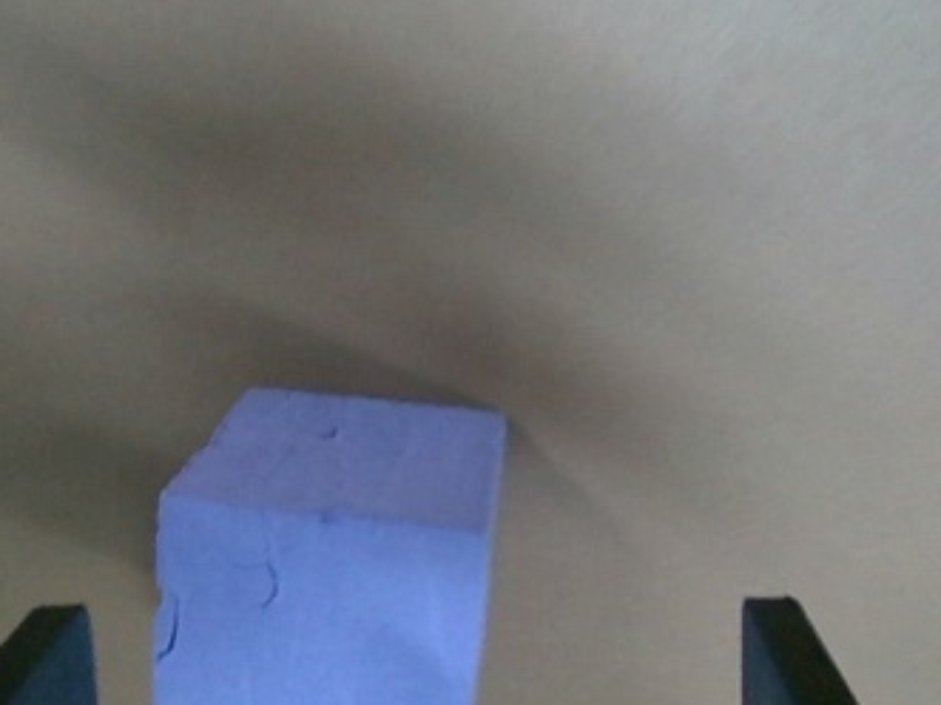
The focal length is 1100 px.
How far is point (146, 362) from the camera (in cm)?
25.2
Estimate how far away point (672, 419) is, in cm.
24.9
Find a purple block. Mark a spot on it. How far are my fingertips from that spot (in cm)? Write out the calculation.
Where the fingertips would meet: pixel (419, 615), depth ≈ 16.4 cm
Purple block: pixel (325, 535), depth ≈ 19.4 cm
Forward = object depth - fingertip depth = 19.4 - 16.4 = 3.0 cm
Right of the fingertips ≈ -1.9 cm
Down from the fingertips ≈ -0.3 cm
Straight-line distance = √(forward² + right² + down²) = √(3.0² + (-1.9)² + (-0.3)²) = 3.6 cm
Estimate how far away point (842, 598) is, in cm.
25.6
